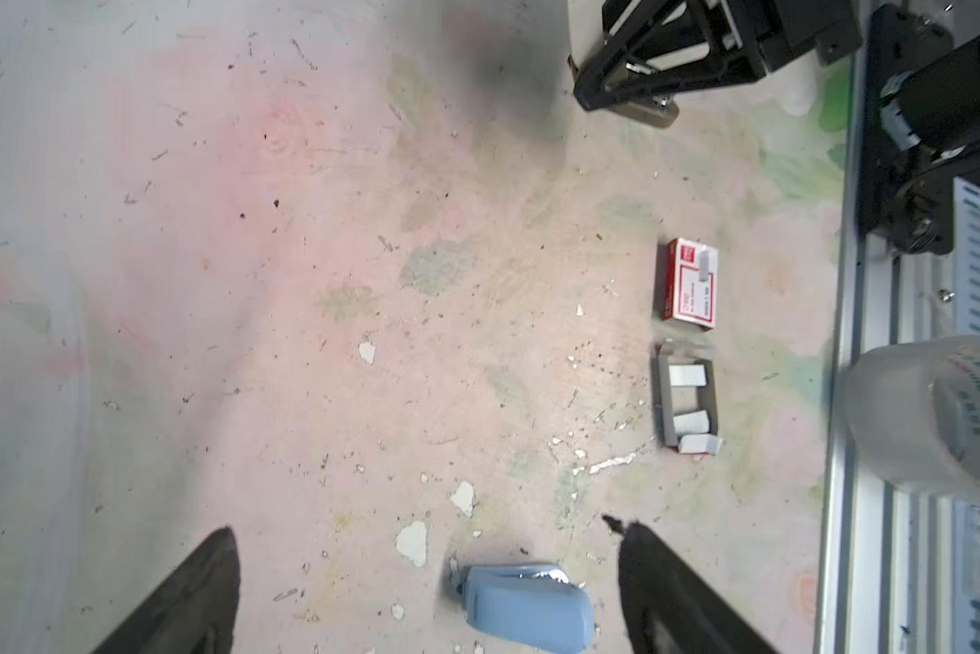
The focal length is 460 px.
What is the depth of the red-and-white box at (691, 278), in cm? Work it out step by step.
True size ≈ 5.1 cm
Edges: (688, 321), (694, 242)
Apparent size = sqrt((694 - 688)^2 + (321 - 242)^2) = 79 px
Depth = focal length * true size / apparent size = 460 * 5.1 / 79 = 29.7 cm
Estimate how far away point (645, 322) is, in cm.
30.5
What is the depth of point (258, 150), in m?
0.29
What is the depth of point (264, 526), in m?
0.24
